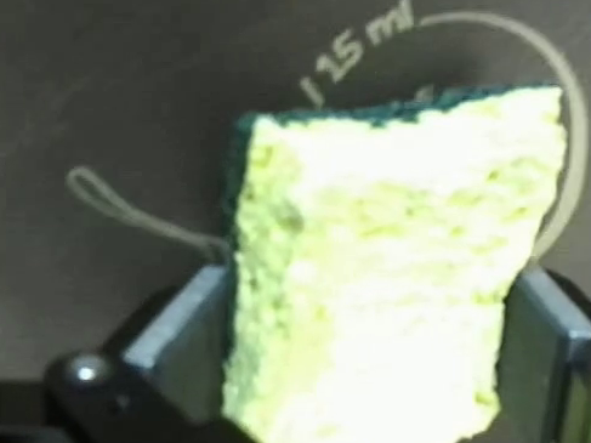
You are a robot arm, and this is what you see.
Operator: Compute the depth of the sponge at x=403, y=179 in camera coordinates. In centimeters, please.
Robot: Approx. 13.6 centimeters
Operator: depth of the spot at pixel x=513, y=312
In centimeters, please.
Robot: Approx. 15.3 centimeters
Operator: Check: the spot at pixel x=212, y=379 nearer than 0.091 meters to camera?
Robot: No
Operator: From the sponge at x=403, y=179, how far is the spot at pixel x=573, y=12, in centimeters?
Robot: Approx. 4.7 centimeters
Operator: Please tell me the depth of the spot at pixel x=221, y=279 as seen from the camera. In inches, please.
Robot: Approx. 5.8 inches
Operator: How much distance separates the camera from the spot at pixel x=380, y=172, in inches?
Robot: Approx. 5.3 inches
